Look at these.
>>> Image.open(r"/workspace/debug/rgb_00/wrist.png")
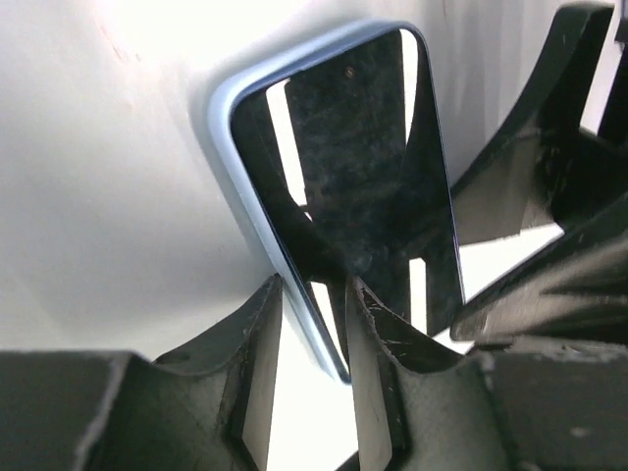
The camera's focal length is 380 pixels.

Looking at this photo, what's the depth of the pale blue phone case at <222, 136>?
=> About 4.5 inches from the camera.
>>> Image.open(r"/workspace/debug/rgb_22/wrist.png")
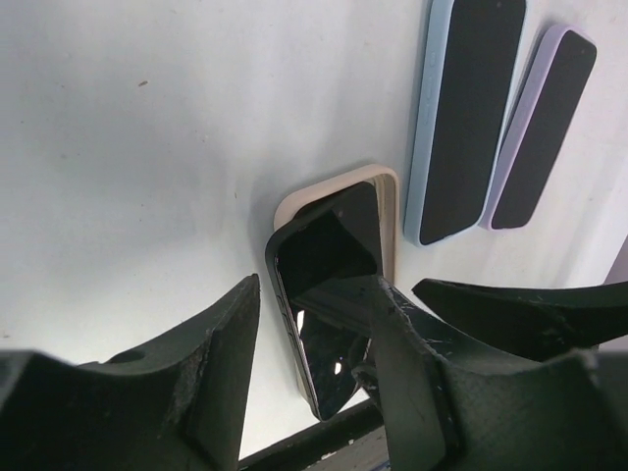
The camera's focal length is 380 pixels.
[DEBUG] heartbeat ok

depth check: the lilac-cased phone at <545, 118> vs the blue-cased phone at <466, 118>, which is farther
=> The lilac-cased phone.
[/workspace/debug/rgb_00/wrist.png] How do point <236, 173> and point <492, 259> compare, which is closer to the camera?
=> It looks like point <236, 173> is nearer.
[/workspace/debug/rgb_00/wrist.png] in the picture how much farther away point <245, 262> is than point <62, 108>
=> Around 1.9 inches deeper.
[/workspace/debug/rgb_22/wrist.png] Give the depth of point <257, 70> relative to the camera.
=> 5.9 inches.
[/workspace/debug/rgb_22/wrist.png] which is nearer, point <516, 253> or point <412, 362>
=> Point <412, 362> is closest.
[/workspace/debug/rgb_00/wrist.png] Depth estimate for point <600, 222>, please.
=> Around 4.7 inches.
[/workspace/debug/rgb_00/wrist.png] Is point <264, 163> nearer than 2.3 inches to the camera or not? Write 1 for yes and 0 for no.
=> 0
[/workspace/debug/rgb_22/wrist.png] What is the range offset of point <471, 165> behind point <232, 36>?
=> 4.3 inches more distance.
